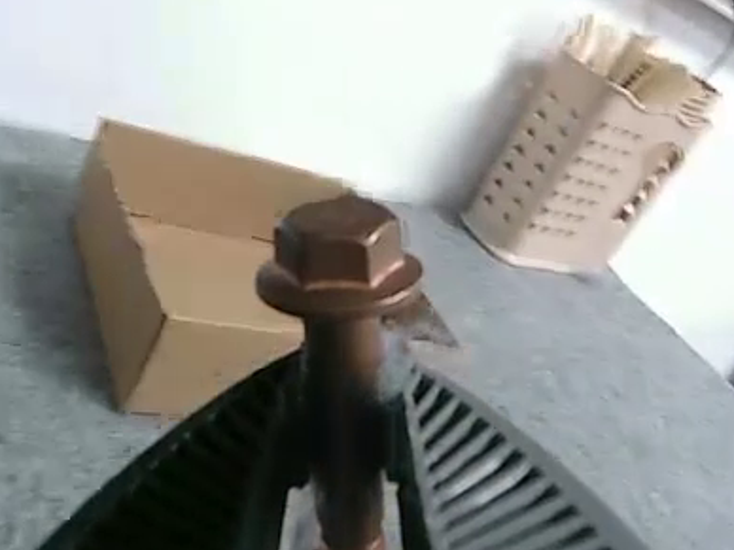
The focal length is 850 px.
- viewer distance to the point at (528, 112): 66.4 centimeters.
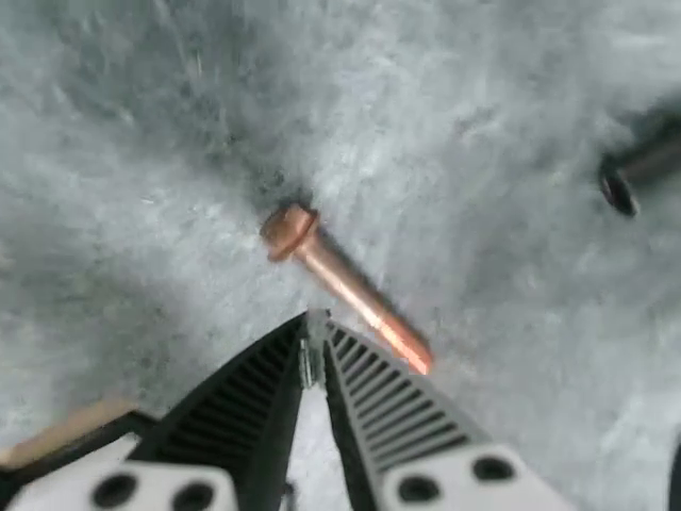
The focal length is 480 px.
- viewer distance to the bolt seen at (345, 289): 15.2 centimeters.
